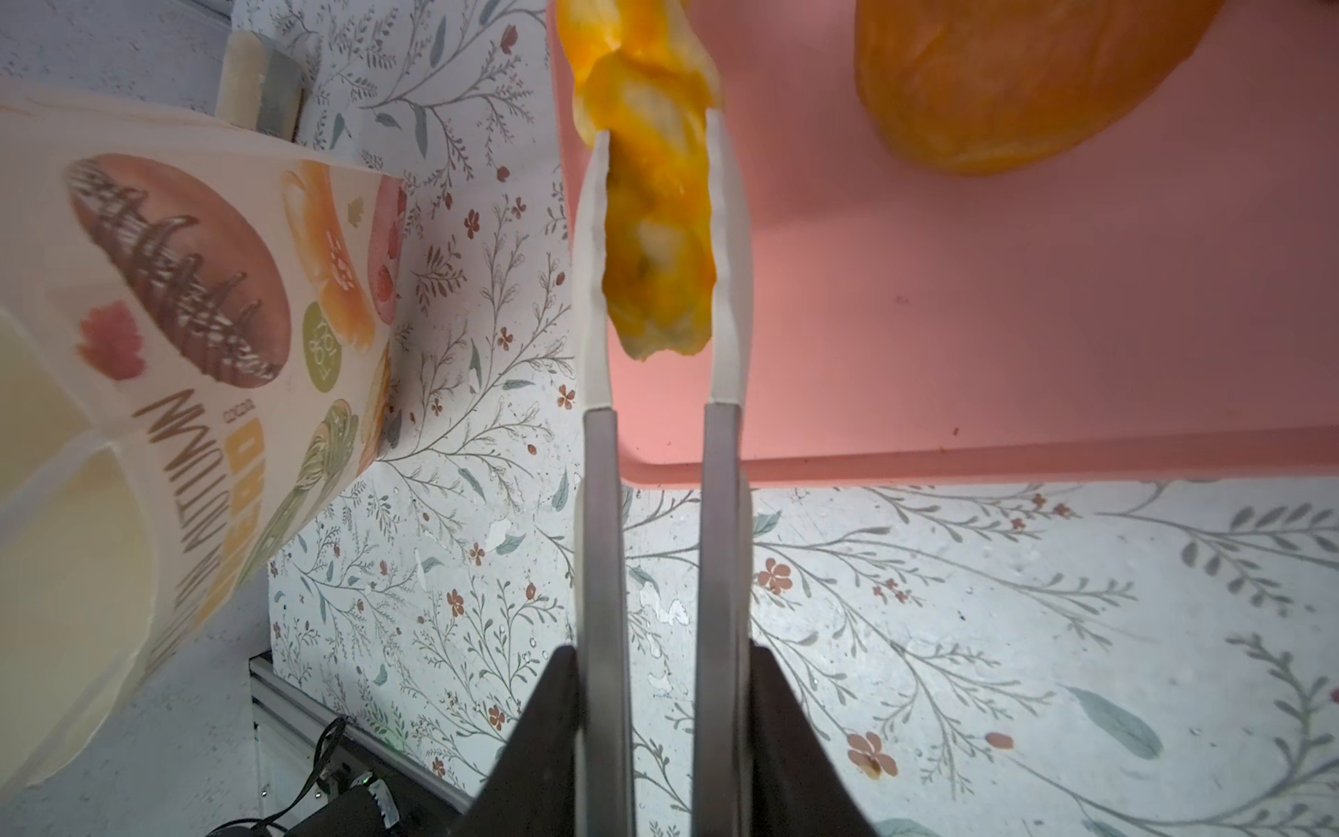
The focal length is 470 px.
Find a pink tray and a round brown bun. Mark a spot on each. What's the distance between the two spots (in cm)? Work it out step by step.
Pink tray: pixel (1076, 318), depth ≈ 15.1 cm
Round brown bun: pixel (192, 259), depth ≈ 16.7 cm
Offset across the image ≈ 30.3 cm
Depth offset = 16.7 - 15.1 = 1.6 cm
Straight-line distance = sqrt(offset across the image^2 + depth offset^2) = sqrt(30.3^2 + 1.6^2) = 30.3 cm
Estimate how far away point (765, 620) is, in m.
0.21
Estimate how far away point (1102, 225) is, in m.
0.15
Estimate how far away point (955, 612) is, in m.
0.17
